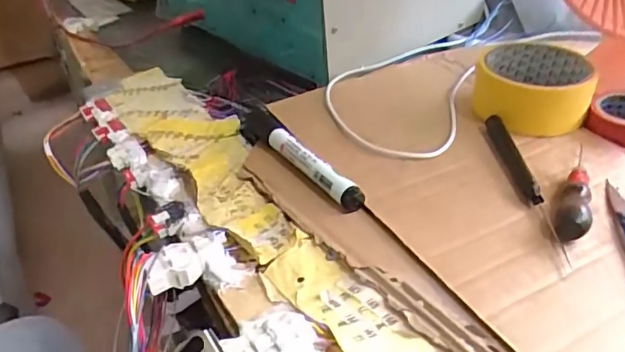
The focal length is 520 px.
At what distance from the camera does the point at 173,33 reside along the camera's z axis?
640mm

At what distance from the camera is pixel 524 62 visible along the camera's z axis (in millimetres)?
456

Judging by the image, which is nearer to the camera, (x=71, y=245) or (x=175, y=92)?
(x=175, y=92)

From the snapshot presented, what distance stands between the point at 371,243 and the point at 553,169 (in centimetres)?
15.3

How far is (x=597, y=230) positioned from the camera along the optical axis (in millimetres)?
313

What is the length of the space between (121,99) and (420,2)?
0.32 meters

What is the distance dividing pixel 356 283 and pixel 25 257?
4.103 feet

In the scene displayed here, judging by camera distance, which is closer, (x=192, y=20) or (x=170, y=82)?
(x=170, y=82)

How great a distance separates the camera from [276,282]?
301mm

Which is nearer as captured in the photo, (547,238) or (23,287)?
(547,238)

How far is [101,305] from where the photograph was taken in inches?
52.66

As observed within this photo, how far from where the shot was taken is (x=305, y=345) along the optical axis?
249 mm

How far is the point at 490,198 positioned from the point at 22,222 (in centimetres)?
125.1

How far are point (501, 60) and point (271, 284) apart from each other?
0.956 feet

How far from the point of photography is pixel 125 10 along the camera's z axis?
79.1cm

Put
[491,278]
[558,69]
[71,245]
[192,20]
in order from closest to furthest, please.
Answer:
1. [491,278]
2. [558,69]
3. [192,20]
4. [71,245]

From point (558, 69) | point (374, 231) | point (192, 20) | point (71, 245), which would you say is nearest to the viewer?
point (374, 231)

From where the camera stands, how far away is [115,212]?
43.7cm

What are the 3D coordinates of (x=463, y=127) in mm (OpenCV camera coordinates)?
(121, -39, 416)

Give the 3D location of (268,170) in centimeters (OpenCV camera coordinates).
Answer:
(-3.2, -0.4, 37.2)

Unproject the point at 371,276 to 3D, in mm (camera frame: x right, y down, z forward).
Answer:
(33, 56, 292)

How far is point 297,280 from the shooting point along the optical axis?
11.83 inches
